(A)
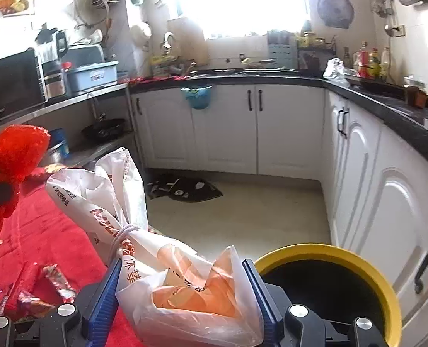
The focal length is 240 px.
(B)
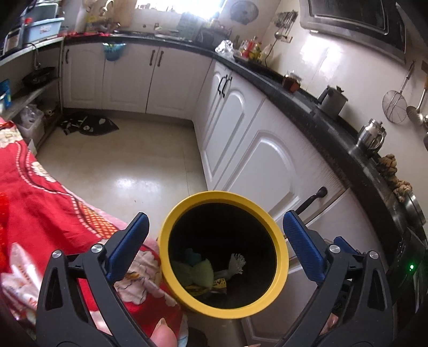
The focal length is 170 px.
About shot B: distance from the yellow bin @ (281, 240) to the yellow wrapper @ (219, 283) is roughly 22.2 centimetres
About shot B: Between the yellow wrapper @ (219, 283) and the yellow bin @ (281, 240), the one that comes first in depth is the yellow bin.
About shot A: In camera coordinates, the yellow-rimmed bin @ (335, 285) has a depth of 35.0 centimetres.
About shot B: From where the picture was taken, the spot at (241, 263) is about 39.5 centimetres away.
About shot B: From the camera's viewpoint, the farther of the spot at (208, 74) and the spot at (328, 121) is the spot at (208, 74).
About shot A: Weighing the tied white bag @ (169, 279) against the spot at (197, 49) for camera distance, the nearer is the tied white bag @ (169, 279).
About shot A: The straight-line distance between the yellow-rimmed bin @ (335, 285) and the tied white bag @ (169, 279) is 38.3 centimetres.
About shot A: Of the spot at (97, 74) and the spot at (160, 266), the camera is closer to the spot at (160, 266).
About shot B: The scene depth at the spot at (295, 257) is 32.6 centimetres.
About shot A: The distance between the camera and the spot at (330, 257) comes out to 35.3 centimetres.
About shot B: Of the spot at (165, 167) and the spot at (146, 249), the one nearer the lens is the spot at (146, 249).
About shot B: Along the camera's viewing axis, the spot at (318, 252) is 6.4 centimetres out.
